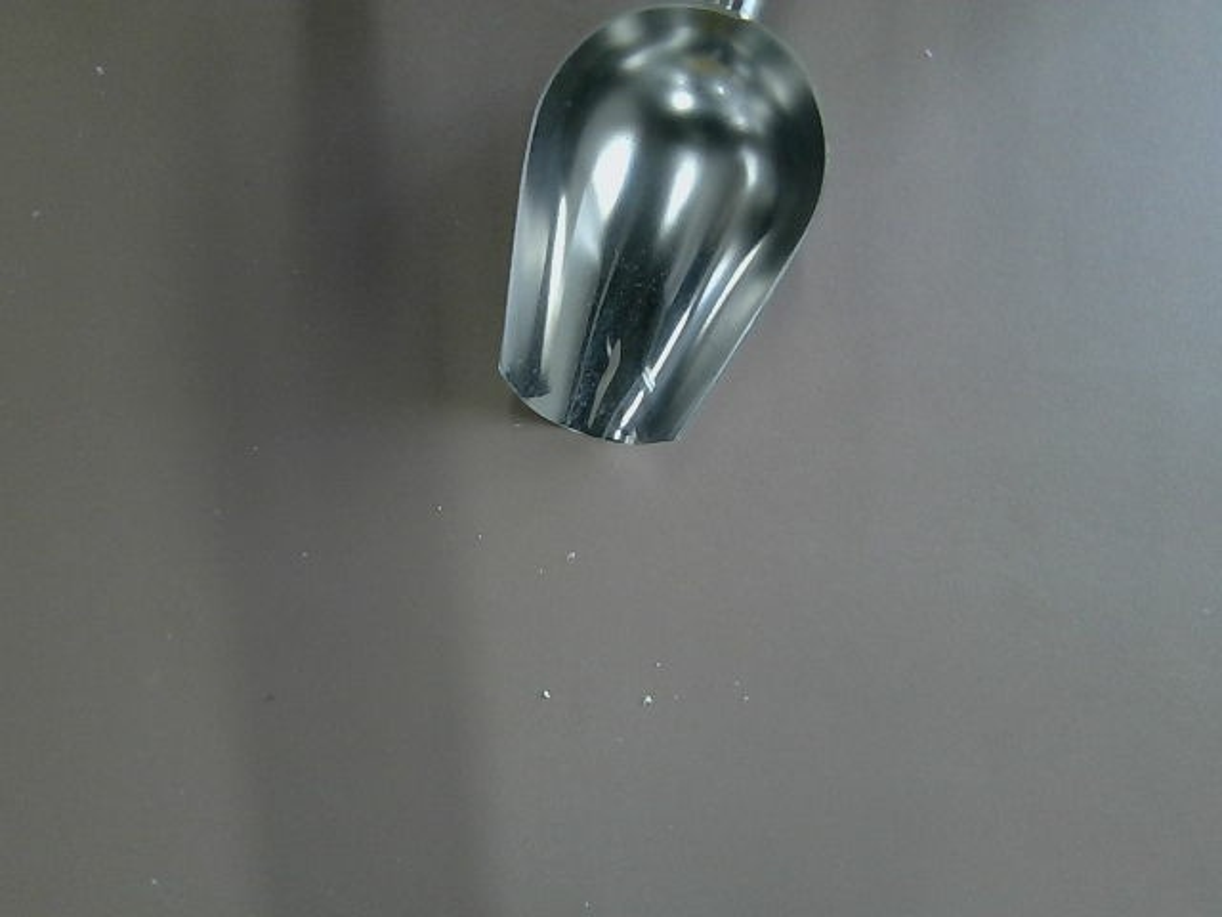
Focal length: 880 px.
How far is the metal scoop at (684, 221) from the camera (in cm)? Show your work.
Real size ~ 9.5 cm
Opposite edges: (517, 199), (803, 237)
Size in the image = sqrt((803 - 517)**2 + (237 - 199)**2) = 289 px
Distance from the camera = focal length * real size / size in the image = 880 * 9.5 / 289 = 28.9 cm
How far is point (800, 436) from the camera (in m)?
0.333
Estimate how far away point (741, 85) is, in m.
0.283
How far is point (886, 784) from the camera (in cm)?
34.7
